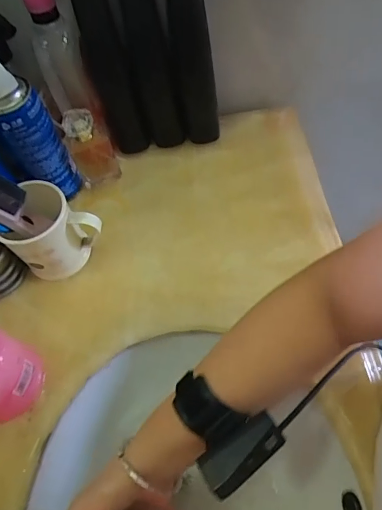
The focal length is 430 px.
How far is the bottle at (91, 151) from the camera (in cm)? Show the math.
Edge pixels: (73, 108), (104, 181)
True size ≈ 10.2 cm
Size in pixels = sqrt((104 - 73)^2 + (181 - 108)^2) = 79 px
Distance = focal length * true size / size in pixels = 430 * 10.2 / 79 = 55.5 cm
